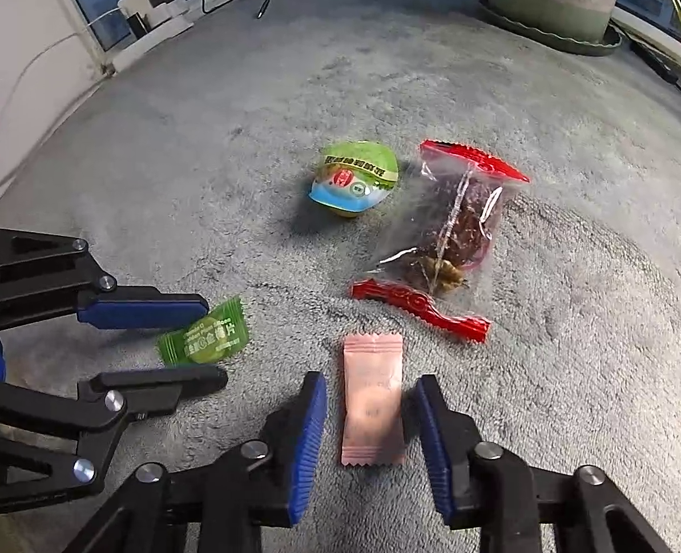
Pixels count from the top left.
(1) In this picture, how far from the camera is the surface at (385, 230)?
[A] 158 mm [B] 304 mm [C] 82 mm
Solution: [A]
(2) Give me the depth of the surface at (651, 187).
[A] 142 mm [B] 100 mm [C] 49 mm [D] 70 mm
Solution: [A]
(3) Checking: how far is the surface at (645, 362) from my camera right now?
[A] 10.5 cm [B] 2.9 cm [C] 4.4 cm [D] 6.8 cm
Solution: [A]
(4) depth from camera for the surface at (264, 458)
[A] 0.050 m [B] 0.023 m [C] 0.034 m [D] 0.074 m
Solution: [D]
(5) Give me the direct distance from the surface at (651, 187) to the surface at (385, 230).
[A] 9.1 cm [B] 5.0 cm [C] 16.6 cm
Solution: [C]
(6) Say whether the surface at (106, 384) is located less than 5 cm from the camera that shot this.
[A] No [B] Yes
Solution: [A]
